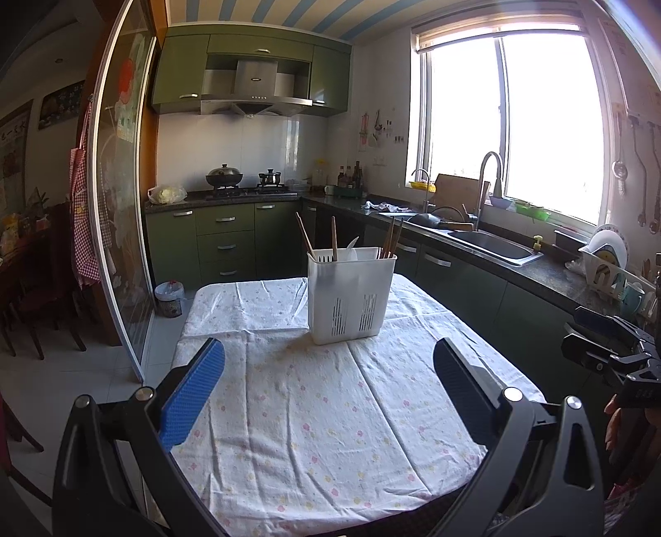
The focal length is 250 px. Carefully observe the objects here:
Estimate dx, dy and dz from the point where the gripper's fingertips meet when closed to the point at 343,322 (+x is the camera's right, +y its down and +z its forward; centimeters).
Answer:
(2.6, 5.4, 29.8)

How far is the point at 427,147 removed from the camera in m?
1.59

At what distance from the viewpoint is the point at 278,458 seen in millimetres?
228

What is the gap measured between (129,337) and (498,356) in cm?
149.6

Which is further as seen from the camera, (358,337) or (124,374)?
(124,374)

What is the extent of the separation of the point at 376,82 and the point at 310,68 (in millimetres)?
600

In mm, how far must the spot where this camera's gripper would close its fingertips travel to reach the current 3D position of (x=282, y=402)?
238

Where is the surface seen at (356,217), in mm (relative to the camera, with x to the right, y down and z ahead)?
(153, -291, 1361)

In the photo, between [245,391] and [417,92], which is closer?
[245,391]

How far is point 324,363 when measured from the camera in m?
0.39

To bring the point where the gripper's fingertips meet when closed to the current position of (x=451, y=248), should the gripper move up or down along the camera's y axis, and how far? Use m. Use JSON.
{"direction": "up", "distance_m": 0.117}

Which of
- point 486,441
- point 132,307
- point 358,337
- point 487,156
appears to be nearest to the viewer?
point 486,441

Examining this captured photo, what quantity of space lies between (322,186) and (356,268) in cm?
228.2

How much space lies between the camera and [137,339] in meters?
1.11

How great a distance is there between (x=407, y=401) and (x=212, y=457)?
0.27 meters

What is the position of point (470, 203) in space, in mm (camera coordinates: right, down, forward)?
(787, -372, 1220)

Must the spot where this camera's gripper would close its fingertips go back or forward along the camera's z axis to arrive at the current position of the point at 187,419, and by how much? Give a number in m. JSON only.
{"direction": "back", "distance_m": 0.060}

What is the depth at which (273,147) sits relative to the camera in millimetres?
2249

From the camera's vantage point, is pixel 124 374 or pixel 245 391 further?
pixel 124 374

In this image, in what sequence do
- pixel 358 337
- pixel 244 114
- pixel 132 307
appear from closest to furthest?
pixel 358 337 < pixel 132 307 < pixel 244 114

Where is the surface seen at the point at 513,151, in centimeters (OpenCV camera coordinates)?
(106.1, -68.4, 104.7)

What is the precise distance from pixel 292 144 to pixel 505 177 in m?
1.97

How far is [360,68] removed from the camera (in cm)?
181.3

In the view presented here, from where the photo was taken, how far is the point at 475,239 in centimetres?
112.4

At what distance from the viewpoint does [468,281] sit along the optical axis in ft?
2.59

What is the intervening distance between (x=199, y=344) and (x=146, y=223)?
1.62 meters

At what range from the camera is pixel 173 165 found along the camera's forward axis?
1858 mm
